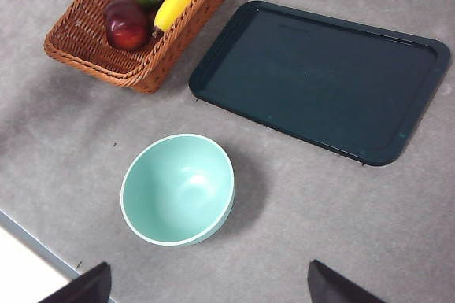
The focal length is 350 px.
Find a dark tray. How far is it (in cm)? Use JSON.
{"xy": [321, 79], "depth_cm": 41.0}
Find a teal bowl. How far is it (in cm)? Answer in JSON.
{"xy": [178, 190], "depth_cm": 39.4}
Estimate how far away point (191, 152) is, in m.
0.376
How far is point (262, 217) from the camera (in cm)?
36.9
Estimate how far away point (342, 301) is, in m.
0.095
